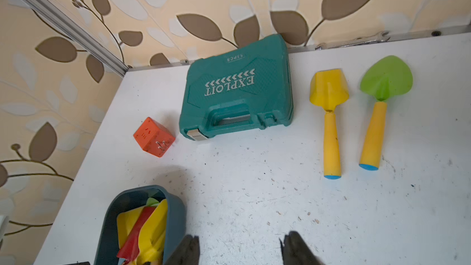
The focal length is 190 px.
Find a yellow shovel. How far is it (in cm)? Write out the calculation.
Location: (328, 82)
Edges: (325, 70), (341, 172)
Apparent span = sqrt((341 - 325)**2 + (172 - 70)**2) = 103 px
Actual span ~ 18.5 cm
Distance = focal length * actual span / apparent span = 190 * 18.5 / 103 = 34.1 cm
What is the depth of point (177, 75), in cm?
57.0
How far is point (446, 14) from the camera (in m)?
0.319
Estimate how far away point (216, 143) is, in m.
0.421
